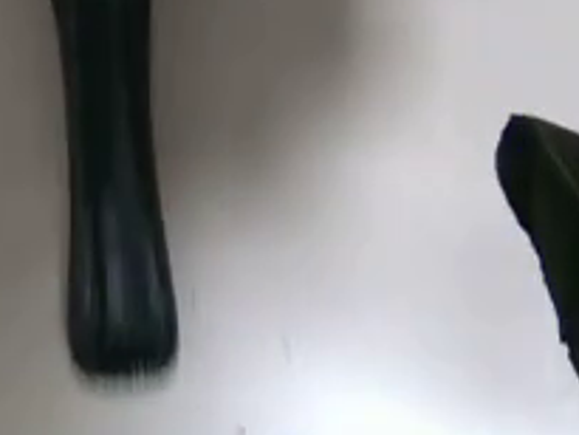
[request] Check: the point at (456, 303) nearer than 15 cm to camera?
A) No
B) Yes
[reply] A) No
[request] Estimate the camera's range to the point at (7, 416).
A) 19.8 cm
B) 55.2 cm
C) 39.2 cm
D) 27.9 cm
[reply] A) 19.8 cm
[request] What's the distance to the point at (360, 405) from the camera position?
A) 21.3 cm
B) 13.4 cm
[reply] A) 21.3 cm
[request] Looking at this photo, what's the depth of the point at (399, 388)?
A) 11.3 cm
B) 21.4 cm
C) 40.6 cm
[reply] B) 21.4 cm
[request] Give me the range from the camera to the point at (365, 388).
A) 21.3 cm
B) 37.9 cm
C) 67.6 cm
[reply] A) 21.3 cm
